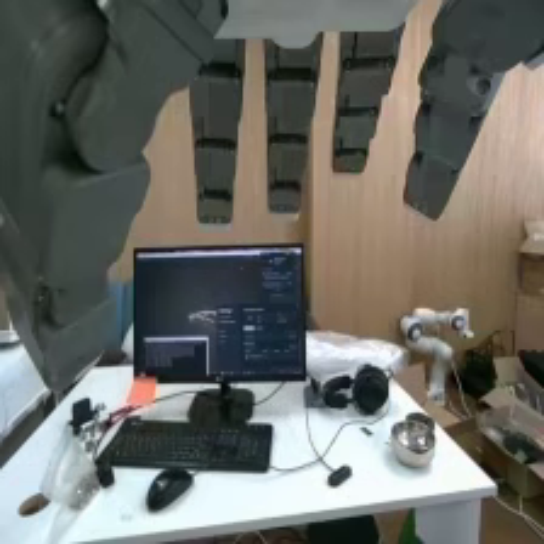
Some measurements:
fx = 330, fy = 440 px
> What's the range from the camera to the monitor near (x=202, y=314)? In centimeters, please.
104.3 cm
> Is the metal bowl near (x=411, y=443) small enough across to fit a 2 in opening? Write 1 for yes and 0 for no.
0
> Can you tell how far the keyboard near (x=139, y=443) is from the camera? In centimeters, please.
89.7 cm
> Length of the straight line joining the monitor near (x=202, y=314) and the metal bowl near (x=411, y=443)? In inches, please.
25.6 in
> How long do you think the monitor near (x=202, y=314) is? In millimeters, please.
534 mm
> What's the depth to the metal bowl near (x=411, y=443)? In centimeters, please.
84.2 cm
